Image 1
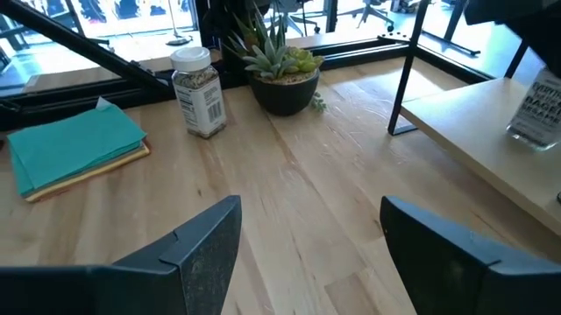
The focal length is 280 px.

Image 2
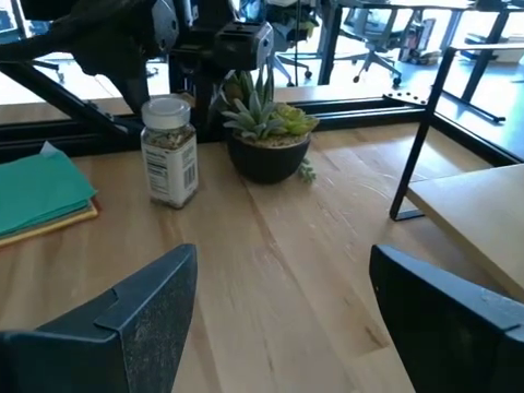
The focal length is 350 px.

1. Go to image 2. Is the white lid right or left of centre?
left
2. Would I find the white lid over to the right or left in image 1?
left
